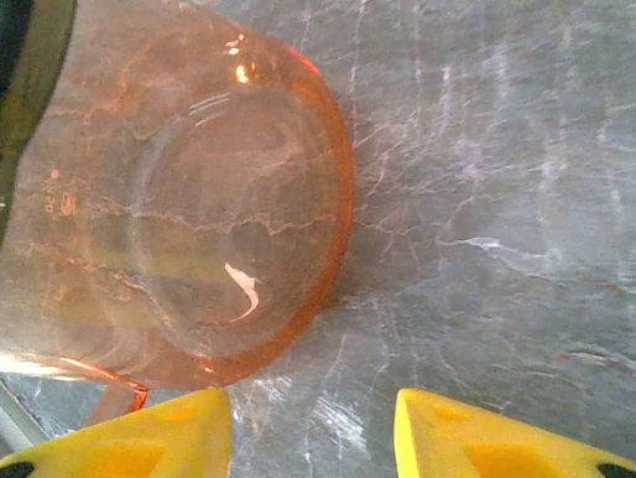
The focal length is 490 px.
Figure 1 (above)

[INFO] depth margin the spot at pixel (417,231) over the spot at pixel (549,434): 0.049 m.
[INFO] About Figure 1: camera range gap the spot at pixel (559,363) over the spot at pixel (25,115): 0.049 m.
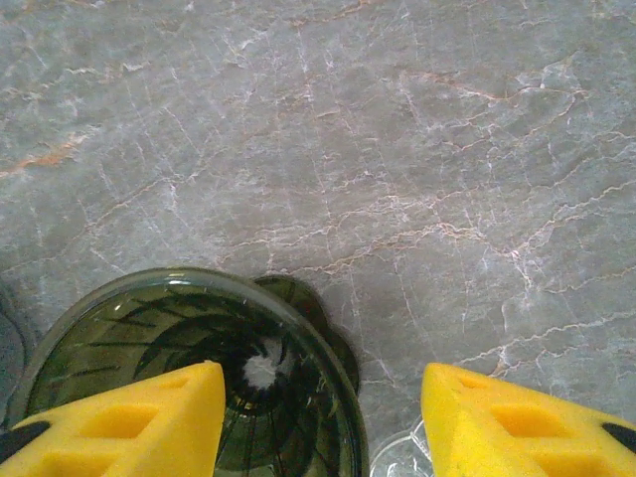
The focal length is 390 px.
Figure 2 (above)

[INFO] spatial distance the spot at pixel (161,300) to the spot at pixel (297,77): 0.129 m.
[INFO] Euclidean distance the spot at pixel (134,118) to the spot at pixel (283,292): 0.122 m.
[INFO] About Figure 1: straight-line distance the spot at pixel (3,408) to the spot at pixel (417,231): 0.185 m.
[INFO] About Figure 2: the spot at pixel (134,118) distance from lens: 0.204 m.
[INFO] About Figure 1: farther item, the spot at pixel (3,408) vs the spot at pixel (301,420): The spot at pixel (3,408).
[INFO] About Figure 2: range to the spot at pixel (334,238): 0.187 m.
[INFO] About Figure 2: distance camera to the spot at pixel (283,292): 0.184 m.
